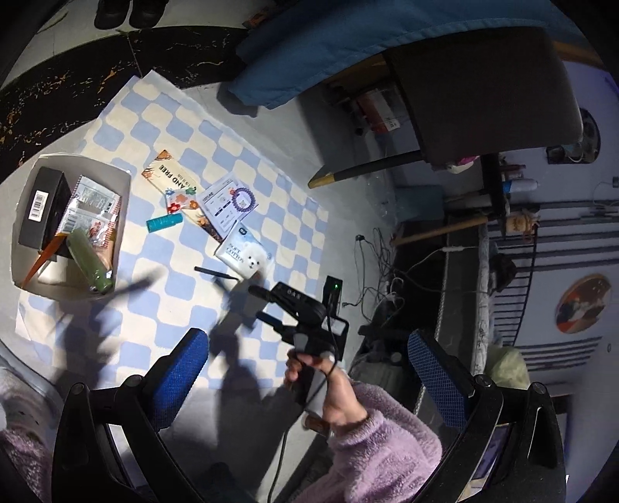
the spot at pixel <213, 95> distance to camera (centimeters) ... 44.2
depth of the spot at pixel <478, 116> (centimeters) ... 38.7
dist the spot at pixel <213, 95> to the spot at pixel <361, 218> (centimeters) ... 69.3
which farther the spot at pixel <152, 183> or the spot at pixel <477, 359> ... spot at pixel <477, 359>
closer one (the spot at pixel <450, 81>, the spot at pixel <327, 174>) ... spot at pixel <450, 81>
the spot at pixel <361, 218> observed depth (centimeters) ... 93.7
